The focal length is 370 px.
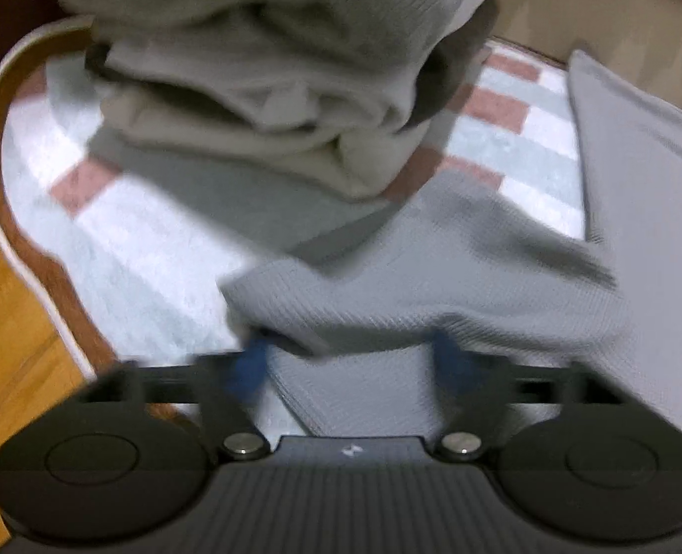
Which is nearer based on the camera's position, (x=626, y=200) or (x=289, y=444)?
(x=289, y=444)

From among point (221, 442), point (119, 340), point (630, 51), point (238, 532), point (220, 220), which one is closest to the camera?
point (238, 532)

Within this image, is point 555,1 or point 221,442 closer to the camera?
point 221,442

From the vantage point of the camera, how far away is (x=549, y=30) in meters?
0.346

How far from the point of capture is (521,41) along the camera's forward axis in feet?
1.256

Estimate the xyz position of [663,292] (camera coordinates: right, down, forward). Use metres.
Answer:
(0.240, 0.017, 0.198)

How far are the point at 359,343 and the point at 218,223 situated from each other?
0.383 ft

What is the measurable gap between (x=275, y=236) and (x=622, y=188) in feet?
0.998

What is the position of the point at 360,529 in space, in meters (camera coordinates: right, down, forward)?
(0.003, 0.039, 0.046)

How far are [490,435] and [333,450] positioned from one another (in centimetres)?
3.1

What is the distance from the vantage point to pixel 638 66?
0.299 metres

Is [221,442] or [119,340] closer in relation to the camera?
[221,442]

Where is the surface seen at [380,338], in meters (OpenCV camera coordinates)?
(0.017, 0.026, 0.158)

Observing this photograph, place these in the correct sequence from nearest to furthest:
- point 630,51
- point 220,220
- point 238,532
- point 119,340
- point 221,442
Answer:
point 238,532 → point 221,442 → point 119,340 → point 220,220 → point 630,51

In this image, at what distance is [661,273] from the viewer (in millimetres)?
208

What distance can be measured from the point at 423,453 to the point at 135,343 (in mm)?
166

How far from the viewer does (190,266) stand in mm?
200

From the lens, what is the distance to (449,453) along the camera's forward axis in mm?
62

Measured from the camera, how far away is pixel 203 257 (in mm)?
203

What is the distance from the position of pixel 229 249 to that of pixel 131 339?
3.03 inches

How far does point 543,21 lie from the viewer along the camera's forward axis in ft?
1.119

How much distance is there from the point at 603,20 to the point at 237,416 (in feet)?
1.760

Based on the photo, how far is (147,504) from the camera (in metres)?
0.046
